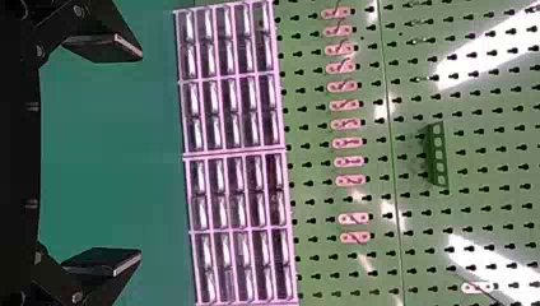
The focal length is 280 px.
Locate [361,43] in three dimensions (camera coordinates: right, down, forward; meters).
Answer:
(0.238, -0.296, 0.725)

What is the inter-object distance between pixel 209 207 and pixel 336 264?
0.377m

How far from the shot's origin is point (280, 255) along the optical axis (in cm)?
58.8

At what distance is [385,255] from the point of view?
2.348 feet

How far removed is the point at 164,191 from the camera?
514mm

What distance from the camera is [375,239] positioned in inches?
28.27

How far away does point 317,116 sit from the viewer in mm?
733

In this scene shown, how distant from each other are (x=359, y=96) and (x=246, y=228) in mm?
446

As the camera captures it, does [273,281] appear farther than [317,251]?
No

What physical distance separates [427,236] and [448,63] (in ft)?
1.488

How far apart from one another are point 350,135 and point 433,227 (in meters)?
0.319

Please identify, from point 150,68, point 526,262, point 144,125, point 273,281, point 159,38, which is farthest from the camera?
point 526,262

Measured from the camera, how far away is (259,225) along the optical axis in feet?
1.946

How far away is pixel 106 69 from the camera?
0.387 meters

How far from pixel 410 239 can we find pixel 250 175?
460mm

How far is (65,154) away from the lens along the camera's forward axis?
1.010 feet

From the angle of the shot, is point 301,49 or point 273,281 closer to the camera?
point 273,281

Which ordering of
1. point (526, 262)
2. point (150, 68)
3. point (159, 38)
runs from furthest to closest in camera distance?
point (526, 262) > point (159, 38) > point (150, 68)

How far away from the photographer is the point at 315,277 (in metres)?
0.740

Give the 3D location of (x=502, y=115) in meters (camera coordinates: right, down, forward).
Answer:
(0.591, -0.103, 0.695)

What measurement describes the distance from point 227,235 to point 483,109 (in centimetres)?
71.1

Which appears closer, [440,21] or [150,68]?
[150,68]

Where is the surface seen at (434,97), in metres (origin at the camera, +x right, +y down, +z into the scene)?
(0.430, -0.152, 0.717)
